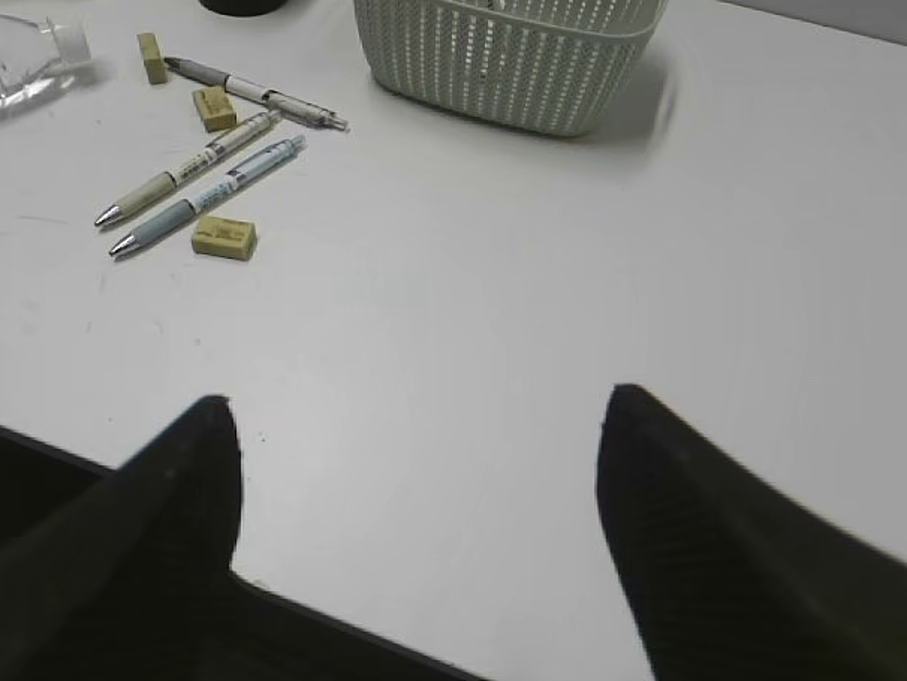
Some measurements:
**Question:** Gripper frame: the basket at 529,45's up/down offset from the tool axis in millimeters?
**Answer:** 24 millimeters up.

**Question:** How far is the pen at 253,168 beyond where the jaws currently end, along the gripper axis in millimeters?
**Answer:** 362 millimeters.

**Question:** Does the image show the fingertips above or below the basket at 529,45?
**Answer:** Below.

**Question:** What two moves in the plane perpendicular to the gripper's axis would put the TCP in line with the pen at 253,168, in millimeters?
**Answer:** 101 millimeters left; 48 millimeters down.

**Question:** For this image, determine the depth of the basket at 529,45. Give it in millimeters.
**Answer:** 454 millimeters.

